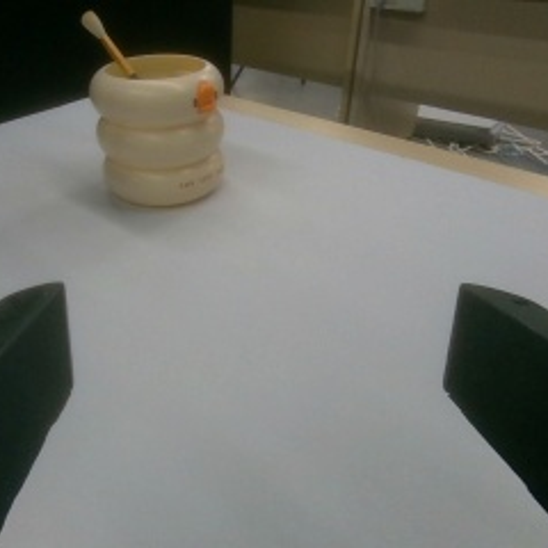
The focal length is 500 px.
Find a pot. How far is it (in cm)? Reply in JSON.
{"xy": [160, 129], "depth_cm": 36.2}
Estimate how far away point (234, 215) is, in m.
0.390
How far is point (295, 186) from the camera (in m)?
0.428
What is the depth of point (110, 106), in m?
0.363
